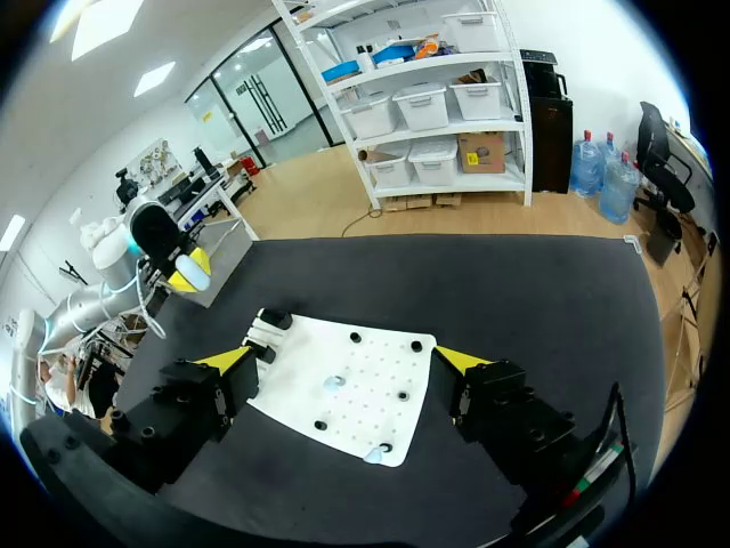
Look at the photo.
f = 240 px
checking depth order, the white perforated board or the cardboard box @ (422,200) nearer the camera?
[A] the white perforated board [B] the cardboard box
[A] the white perforated board
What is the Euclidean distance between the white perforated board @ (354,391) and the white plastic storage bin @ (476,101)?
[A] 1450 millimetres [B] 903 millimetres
[A] 1450 millimetres
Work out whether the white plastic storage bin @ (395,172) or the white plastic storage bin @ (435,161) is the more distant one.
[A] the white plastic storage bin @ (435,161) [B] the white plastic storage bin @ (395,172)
[B] the white plastic storage bin @ (395,172)
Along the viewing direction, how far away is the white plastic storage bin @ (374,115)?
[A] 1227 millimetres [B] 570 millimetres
[A] 1227 millimetres
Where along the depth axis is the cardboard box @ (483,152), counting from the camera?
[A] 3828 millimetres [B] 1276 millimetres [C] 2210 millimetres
[B] 1276 millimetres
